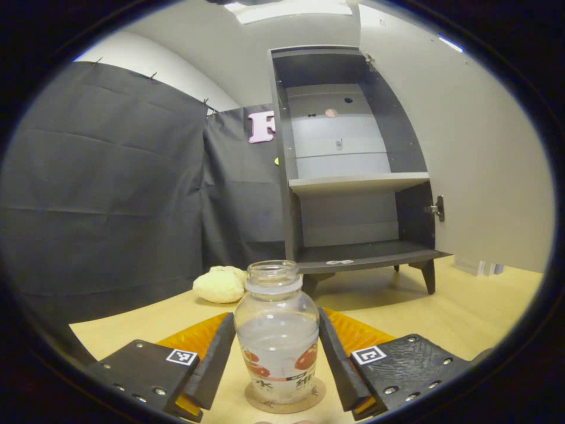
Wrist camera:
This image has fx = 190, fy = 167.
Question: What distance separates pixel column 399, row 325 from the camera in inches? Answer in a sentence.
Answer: Pixel column 399, row 325 sits about 10.9 inches away.

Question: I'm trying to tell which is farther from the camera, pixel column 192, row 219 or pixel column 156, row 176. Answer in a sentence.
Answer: It would be pixel column 192, row 219.

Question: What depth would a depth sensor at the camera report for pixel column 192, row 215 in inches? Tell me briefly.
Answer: Somewhere near 40.7 inches.

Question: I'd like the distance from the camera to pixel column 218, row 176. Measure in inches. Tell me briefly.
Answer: Somewhere near 43.7 inches.

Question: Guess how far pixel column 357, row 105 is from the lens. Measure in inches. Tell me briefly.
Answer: Estimated at 26.5 inches.

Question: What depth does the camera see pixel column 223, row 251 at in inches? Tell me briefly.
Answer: 42.9 inches or so.

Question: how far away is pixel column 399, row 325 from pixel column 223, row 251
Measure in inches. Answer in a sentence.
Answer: My estimate is 40.3 inches.

